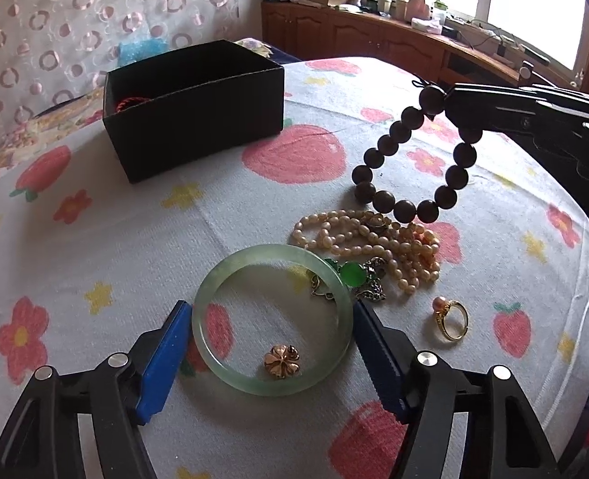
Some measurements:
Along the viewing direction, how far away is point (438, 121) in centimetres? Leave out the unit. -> 25.3
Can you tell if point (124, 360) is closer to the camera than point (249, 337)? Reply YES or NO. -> YES
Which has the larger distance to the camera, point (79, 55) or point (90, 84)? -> point (90, 84)
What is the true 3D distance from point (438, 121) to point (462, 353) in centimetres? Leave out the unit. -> 24.1
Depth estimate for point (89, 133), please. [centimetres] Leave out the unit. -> 21.7
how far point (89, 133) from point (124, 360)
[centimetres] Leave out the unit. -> 26.6
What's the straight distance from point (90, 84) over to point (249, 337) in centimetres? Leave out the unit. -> 209.4
